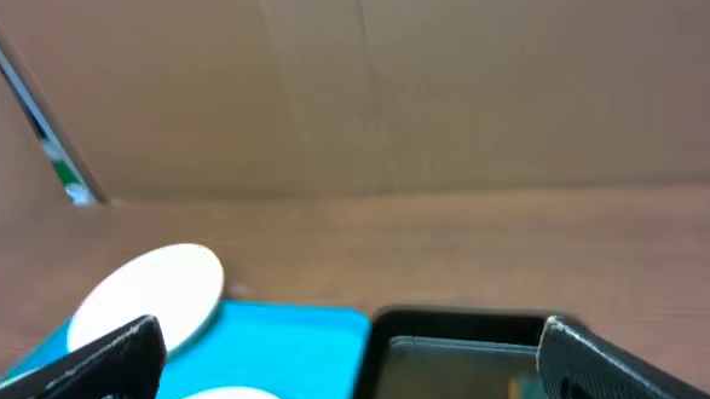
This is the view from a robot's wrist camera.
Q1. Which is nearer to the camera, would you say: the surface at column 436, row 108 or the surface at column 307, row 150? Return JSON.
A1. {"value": "surface at column 436, row 108"}

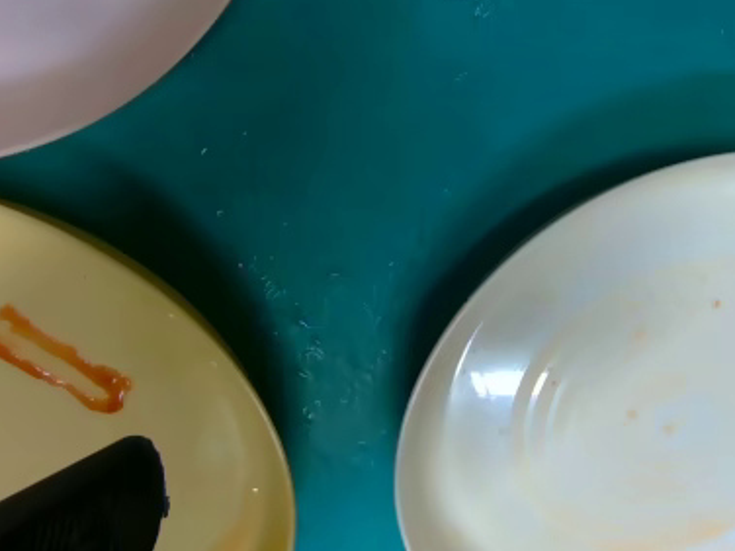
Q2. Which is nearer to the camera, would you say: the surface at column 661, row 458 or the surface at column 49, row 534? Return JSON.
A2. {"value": "surface at column 49, row 534"}

